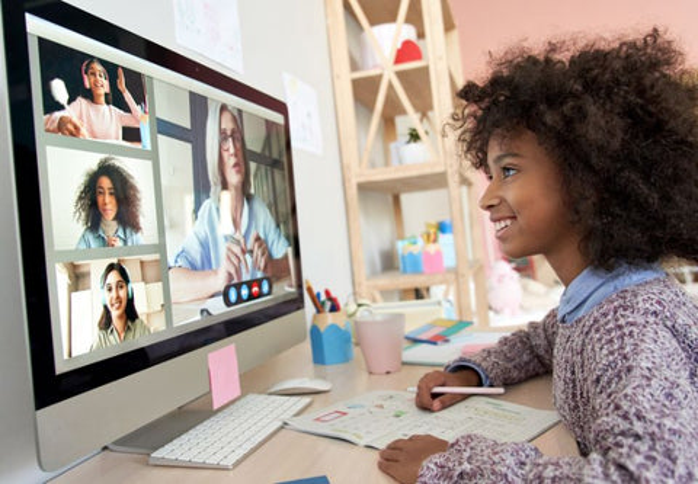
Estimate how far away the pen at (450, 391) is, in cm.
75.0
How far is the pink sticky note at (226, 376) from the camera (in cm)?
70.2
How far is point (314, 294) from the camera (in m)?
1.038
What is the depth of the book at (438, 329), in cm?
116.7
